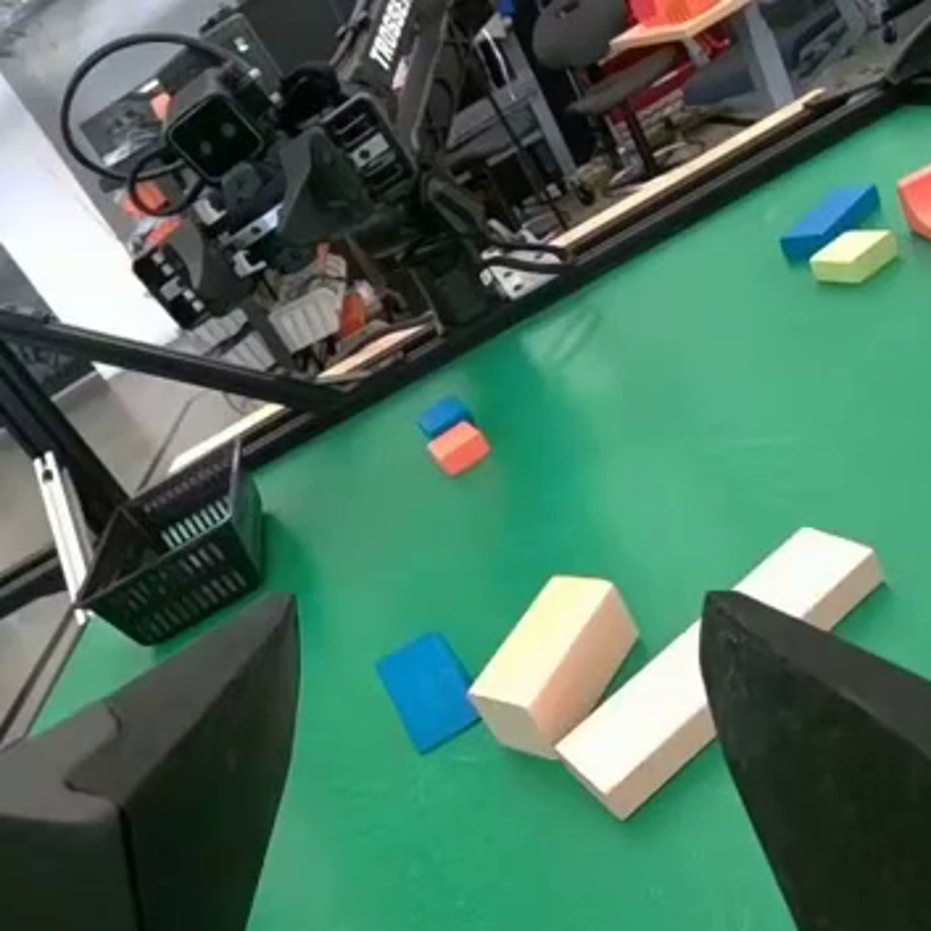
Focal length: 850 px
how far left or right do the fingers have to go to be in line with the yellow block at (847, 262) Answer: right 21.6 centimetres
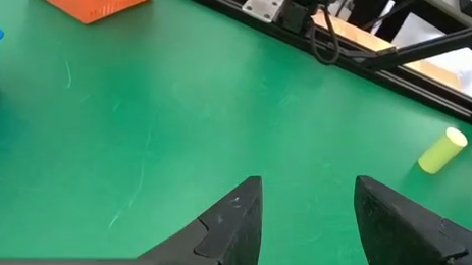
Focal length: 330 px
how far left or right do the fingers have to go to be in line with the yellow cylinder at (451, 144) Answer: right 20.3 centimetres
